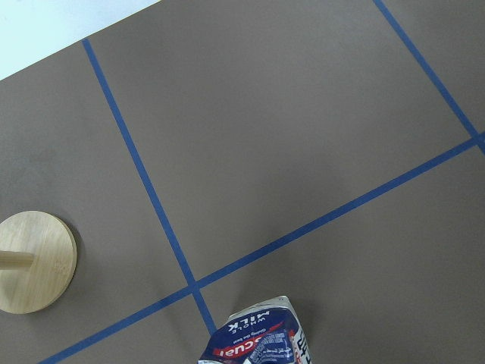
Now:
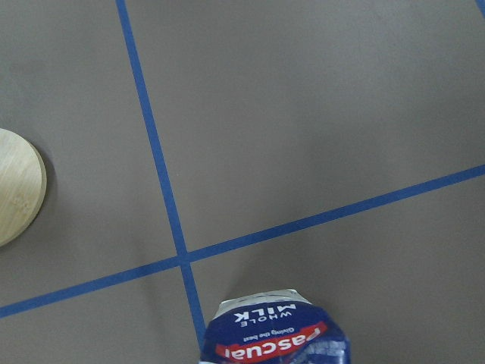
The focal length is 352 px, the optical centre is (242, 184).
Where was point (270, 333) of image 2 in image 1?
[250, 334]
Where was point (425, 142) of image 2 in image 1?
[370, 155]
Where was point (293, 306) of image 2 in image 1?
[268, 313]
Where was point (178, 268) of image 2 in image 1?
[191, 295]
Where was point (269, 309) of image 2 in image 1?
[251, 318]
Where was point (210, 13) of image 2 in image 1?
[178, 82]
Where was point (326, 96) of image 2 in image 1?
[283, 133]
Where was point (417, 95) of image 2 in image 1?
[357, 117]
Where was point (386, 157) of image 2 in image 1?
[341, 174]
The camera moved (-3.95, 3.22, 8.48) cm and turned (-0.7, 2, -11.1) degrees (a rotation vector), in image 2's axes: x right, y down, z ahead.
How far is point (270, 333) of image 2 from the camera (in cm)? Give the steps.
Match in image 1: (250, 334)
Lens distortion: small
Without the rotation = (250, 334) rotated by (0.7, -2, 11.1) degrees = (209, 327)
Parallax in x = 209 - 270 = -61 px
Pixels from centre = 209 - 242 = -33 px
Depth = (focal length × move right - pixels from centre × move ahead) / parallax = (352 × (-3.95) - (-33) × 8.48) / (-61) = (-1390.4 - (-279.84)) / (-61) = -1110.56 / (-61) = 18.2 cm
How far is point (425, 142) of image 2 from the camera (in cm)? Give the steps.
Match in image 1: (370, 155)
Lens distortion: small
Without the rotation = (370, 155) rotated by (0.7, -2, 11.1) degrees = (360, 175)
Parallax in x = 360 - 425 = -65 px
Pixels from centre = 360 - 242 = 118 px
Depth = (focal length × move right - pixels from centre × move ahead) / parallax = (352 × (-3.95) - 118 × 8.48) / (-65) = (-1390.4 - 1000.64) / (-65) = -2391.04 / (-65) = 36.8 cm
